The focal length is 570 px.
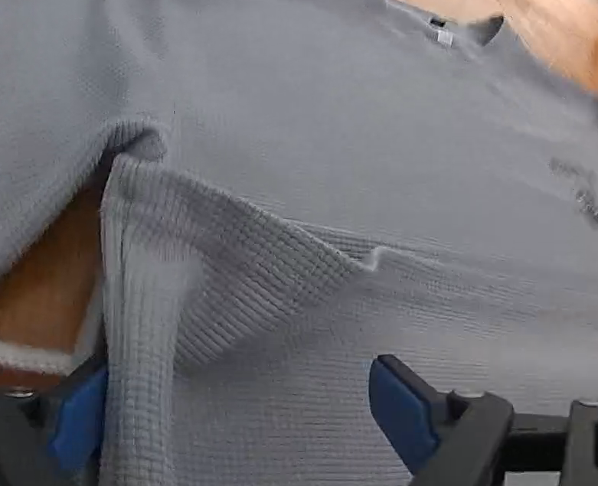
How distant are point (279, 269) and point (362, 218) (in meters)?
0.09

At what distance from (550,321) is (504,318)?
3.6cm

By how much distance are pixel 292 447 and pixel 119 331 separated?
5.9cm

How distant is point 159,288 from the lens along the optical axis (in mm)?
148

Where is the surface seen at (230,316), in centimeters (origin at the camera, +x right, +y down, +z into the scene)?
(-1.9, 2.0, 15.7)

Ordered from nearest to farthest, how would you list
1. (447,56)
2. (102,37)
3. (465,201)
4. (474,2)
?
(102,37) < (465,201) < (447,56) < (474,2)

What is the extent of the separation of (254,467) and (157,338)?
0.04 meters

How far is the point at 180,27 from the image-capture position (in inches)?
10.53

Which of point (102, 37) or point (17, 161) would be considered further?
point (102, 37)

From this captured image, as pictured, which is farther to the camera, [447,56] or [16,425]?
[447,56]

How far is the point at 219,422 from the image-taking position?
15.0cm

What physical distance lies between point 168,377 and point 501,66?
0.41m

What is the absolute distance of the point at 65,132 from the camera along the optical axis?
196mm

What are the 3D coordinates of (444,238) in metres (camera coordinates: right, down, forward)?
(0.067, -0.002, 0.258)

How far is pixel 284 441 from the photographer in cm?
15.5

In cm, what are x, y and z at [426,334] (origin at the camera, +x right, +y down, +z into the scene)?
(4.8, 3.4, 20.8)

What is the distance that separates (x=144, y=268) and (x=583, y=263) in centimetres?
27.1

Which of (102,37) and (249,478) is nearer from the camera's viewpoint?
(249,478)

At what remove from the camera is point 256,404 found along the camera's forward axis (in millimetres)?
158

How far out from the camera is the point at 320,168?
0.25 m

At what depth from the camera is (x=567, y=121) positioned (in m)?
0.45

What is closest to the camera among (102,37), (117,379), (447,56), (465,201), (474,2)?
(117,379)

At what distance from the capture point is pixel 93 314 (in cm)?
16.5
